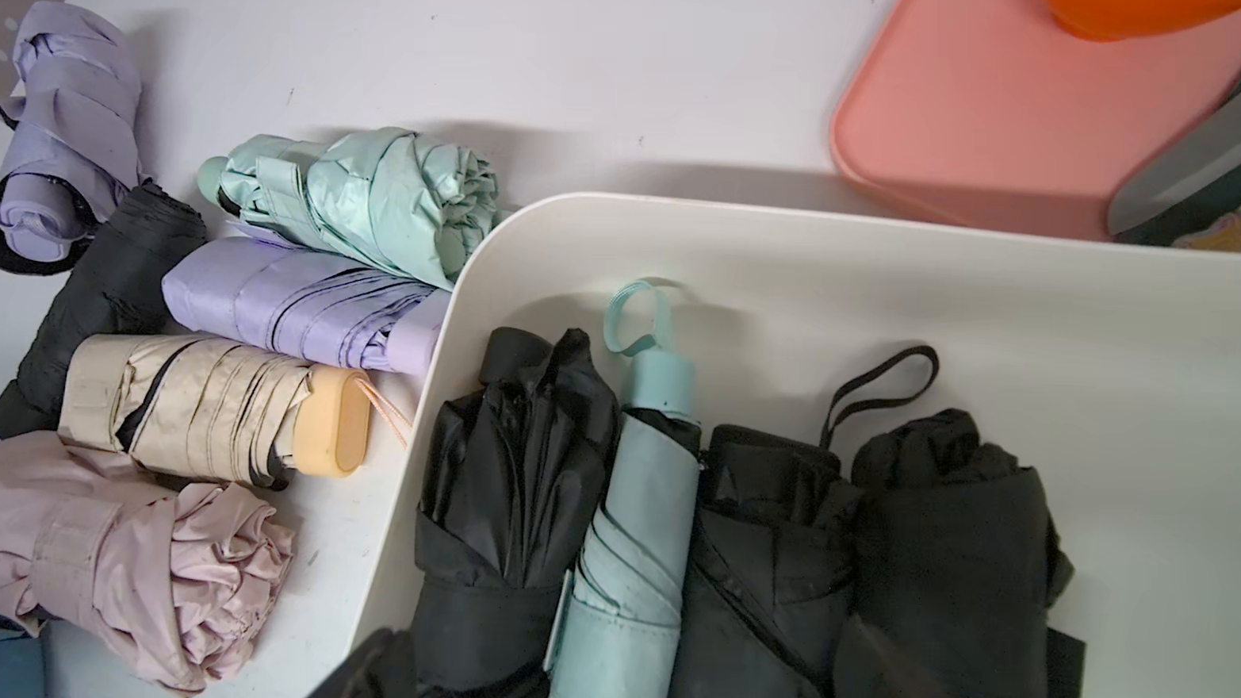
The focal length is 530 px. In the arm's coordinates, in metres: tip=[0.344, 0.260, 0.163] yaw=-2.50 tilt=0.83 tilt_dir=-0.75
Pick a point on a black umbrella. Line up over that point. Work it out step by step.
Black umbrella: at (518, 462)
Going straight down, the gripper lands at: (673, 611)
Gap right in the picture ≈ -0.053 m
Gap up in the picture ≈ 0.046 m
Picture right, in the arm's axes = (cos(yaw), sin(yaw)) = (cos(-2.50), sin(-2.50)) = (-0.801, -0.598)
Picture up, in the arm's axes = (-sin(yaw), cos(yaw)) = (0.598, -0.801)
Move = gap right × picture right + gap up × picture up = -0.053 × (-0.801, -0.598) + 0.046 × (0.598, -0.801) = (0.070, -0.005) m
Target = tip + move = (0.344, 0.260) + (0.070, -0.005) = (0.414, 0.255) m
Distance to move = √(0.070² + (-0.005)²) = 0.070 m
Already lined up (within 0.02 m)? 0.070 ≥ 0.02, so no
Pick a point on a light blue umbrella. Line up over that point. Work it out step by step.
Light blue umbrella: at (619, 615)
Going straight down, the gripper lands at: (673, 611)
Gap right in the picture ≈ -0.017 m
Gap up in the picture ≈ -0.001 m
Picture right, in the arm's axes = (cos(yaw), sin(yaw)) = (cos(-2.50), sin(-2.50)) = (-0.801, -0.598)
Picture up, in the arm's axes = (-sin(yaw), cos(yaw)) = (0.598, -0.801)
Move = gap right × picture right + gap up × picture up = -0.017 × (-0.801, -0.598) + (-0.001) × (0.598, -0.801) = (0.013, 0.011) m
Target = tip + move = (0.344, 0.260) + (0.013, 0.011) = (0.357, 0.271) m
Distance to move = √(0.013² + 0.011²) = 0.017 m
Already lined up (within 0.02 m)? 0.017 < 0.02, so yes
